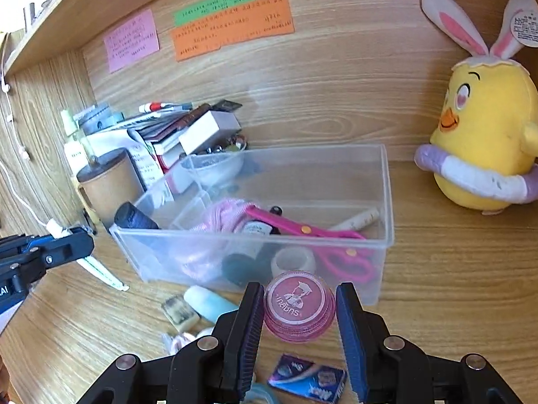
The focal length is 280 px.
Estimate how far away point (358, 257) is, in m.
0.177
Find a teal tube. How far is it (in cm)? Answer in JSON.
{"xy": [209, 300], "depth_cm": 22.7}
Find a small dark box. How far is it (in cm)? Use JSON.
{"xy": [307, 378], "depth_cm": 16.5}
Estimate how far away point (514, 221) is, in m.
0.250
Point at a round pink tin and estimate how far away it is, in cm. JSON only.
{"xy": [299, 305], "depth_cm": 11.0}
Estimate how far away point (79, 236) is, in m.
0.150
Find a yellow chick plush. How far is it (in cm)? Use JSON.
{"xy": [486, 138], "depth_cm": 20.3}
